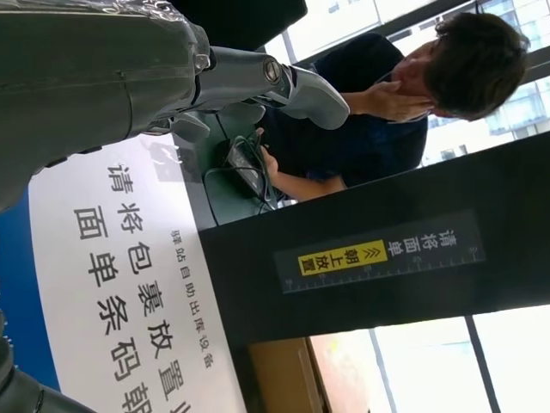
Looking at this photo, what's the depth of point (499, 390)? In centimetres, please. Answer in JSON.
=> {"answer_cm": 264.5}
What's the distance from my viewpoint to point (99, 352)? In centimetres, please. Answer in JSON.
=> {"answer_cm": 27.6}
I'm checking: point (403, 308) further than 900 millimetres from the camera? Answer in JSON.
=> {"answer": false}
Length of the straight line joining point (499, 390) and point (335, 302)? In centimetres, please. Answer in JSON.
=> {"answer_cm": 293.3}
